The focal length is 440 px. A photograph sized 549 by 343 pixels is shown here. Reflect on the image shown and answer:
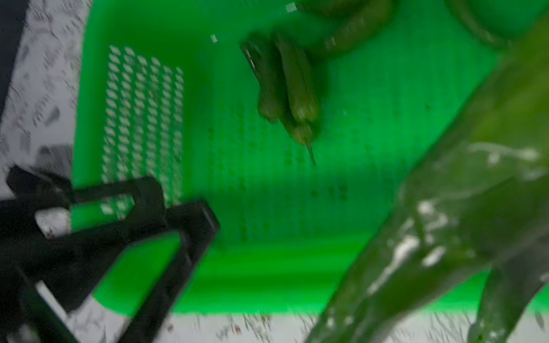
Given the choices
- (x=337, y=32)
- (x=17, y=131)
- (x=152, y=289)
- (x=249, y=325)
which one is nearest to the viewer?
(x=152, y=289)

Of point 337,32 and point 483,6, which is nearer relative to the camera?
point 483,6

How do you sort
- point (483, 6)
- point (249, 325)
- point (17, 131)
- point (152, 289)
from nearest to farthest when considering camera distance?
point (152, 289)
point (483, 6)
point (249, 325)
point (17, 131)

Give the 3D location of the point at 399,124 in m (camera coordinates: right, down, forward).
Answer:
(0.092, -0.032, 0.314)

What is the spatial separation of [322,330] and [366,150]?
0.861 ft

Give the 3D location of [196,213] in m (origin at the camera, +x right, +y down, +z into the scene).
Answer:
(-0.028, 0.015, 0.170)

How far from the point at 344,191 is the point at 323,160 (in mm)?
30

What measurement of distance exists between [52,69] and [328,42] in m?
0.40

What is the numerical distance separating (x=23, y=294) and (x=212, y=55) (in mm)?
320

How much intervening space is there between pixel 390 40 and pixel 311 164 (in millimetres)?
107

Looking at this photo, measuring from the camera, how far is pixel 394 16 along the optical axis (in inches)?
12.95

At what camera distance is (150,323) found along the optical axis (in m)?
0.16

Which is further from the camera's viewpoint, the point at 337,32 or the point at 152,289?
the point at 337,32

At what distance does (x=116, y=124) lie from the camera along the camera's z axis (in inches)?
14.54

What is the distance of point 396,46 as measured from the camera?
12.80 inches

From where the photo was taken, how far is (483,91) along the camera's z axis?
0.195ft

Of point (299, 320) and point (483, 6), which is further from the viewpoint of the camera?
point (299, 320)

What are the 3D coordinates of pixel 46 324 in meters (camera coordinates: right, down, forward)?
(-0.067, 0.043, 0.140)

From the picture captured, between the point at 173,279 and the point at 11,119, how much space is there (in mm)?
547

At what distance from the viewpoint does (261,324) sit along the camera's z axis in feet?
1.16

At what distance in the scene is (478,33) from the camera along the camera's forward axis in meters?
0.28

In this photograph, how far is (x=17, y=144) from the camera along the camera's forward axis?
595 mm

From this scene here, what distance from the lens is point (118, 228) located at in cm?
15.7
